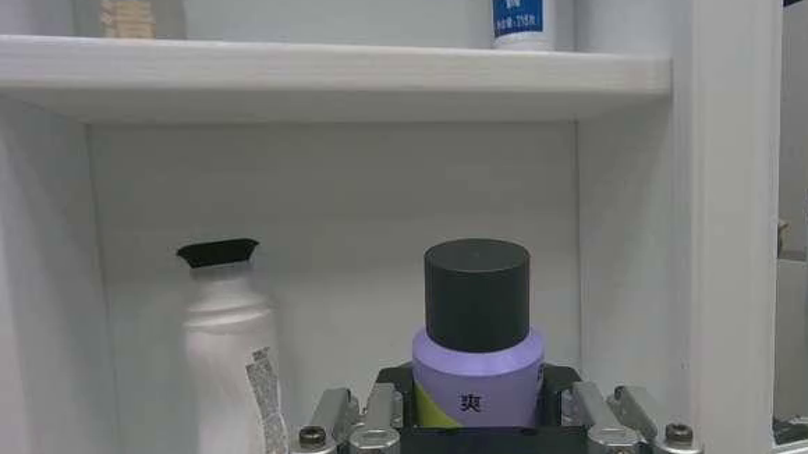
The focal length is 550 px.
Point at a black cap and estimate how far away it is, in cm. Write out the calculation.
Position in the image: (205, 254)
Opposite edges: (182, 257), (253, 248)
Size in the image = √((253 − 182)² + (257 − 248)²) = 72 px
True size ≈ 3.0 cm
Distance = focal length × true size / size in the image = 550 × 3.0 / 72 = 22.9 cm
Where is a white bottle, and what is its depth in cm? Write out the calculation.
Position in the image: (230, 329)
Opposite edges: (198, 407), (278, 401)
Size in the image = √((278 − 198)² + (407 − 401)²) = 80 px
True size ≈ 3.3 cm
Distance = focal length × true size / size in the image = 550 × 3.3 / 80 = 22.7 cm
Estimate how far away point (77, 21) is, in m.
0.23
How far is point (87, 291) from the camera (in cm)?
24.0
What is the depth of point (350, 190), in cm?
29.7
